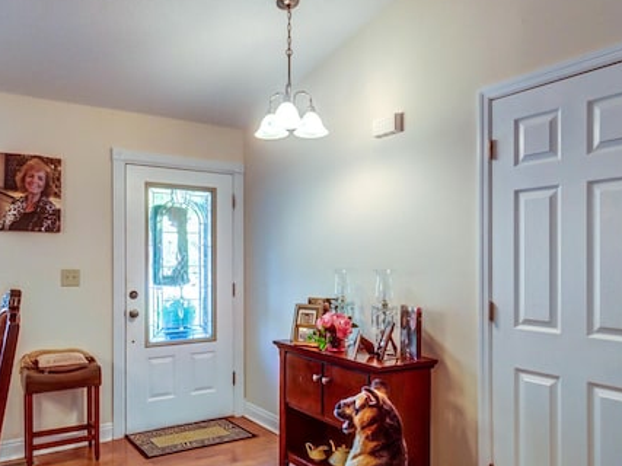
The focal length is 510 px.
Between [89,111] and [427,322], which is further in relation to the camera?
[89,111]

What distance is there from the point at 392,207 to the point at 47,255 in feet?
7.30

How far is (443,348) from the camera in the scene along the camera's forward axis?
2.60 m

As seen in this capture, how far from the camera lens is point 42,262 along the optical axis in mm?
3220

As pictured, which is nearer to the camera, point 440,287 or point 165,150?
point 440,287

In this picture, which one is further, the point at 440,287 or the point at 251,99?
the point at 251,99

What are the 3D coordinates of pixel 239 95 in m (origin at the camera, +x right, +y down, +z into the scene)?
(-0.51, -0.98, 3.63)

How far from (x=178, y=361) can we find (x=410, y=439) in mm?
1964

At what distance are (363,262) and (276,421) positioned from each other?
58.4 inches

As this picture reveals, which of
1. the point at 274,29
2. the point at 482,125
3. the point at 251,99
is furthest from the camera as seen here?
the point at 251,99

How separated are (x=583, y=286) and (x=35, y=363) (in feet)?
9.58

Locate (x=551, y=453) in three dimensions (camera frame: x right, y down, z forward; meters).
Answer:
(0.97, 0.90, 2.18)

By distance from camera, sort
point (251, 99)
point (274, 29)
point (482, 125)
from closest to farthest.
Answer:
point (482, 125) → point (274, 29) → point (251, 99)

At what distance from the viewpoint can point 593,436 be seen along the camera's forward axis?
81.0 inches

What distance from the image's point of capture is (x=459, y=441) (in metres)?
2.51

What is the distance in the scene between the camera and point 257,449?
3390mm

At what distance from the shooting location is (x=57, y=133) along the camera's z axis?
10.9 ft

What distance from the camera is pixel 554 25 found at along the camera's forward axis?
222 centimetres

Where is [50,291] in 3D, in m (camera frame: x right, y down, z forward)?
(-1.72, 0.39, 3.24)

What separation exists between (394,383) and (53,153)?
2580mm

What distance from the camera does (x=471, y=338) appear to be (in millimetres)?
2478

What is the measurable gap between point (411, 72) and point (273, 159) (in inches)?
53.6

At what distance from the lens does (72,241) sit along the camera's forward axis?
3.35 meters
